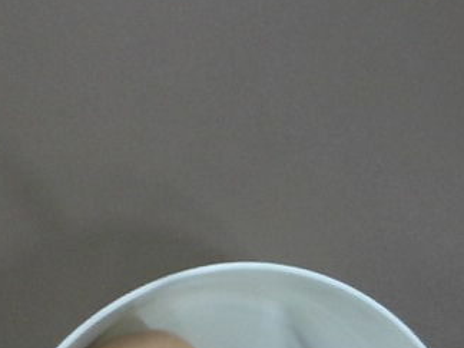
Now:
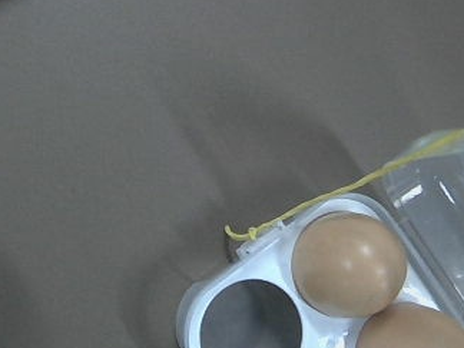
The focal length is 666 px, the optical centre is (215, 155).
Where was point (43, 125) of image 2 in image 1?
out of view
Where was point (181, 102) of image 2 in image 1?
out of view
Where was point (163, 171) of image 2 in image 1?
out of view
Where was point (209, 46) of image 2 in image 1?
out of view
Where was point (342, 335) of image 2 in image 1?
out of view
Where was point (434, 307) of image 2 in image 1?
out of view
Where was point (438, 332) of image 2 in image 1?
out of view
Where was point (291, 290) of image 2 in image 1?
out of view
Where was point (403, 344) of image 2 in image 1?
out of view
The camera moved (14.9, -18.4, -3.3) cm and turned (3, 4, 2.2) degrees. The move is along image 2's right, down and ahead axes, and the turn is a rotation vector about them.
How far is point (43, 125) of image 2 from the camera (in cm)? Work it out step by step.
In image 1: out of view, so can't triangulate
Depth by eye ≈ 28.6 cm
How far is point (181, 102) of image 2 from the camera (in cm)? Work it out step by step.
In image 1: out of view, so can't triangulate
Depth by eye ≈ 30.1 cm
